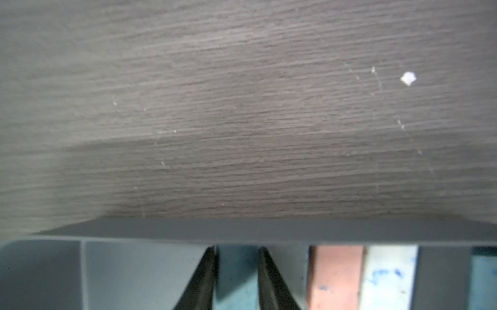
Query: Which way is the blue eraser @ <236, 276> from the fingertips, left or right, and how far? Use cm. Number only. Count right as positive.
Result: -0.3
